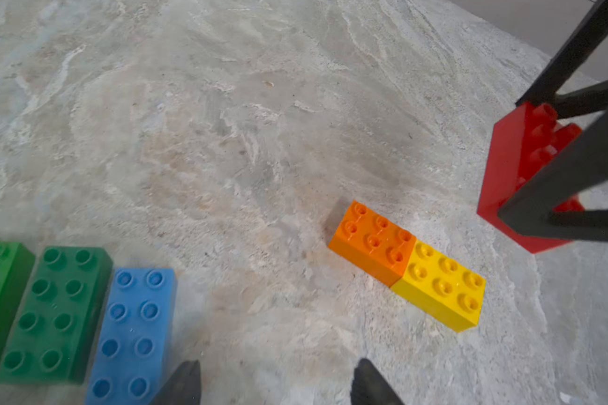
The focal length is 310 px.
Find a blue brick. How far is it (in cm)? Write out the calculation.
Location: (133, 335)
Edges: (100, 334), (166, 345)
Size in pixels = sqrt((166 - 100)^2 + (345 - 334)^2) = 67 px
True size ≈ 3.2 cm
Depth = focal length * true size / size in pixels = 310 * 3.2 / 67 = 14.8 cm
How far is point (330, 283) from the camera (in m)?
0.20
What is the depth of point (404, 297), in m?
0.20
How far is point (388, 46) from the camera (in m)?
0.36
